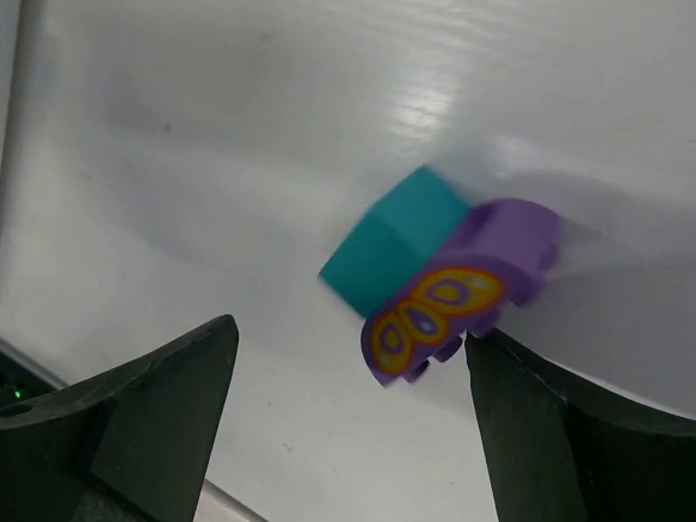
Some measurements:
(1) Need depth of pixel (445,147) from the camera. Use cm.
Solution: 12.4
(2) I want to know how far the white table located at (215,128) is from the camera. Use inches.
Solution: 6.5
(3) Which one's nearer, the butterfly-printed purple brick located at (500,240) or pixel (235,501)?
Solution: butterfly-printed purple brick located at (500,240)
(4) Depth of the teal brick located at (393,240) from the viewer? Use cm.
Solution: 11.7
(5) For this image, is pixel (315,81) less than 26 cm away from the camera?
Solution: yes
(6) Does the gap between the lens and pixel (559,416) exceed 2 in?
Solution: yes
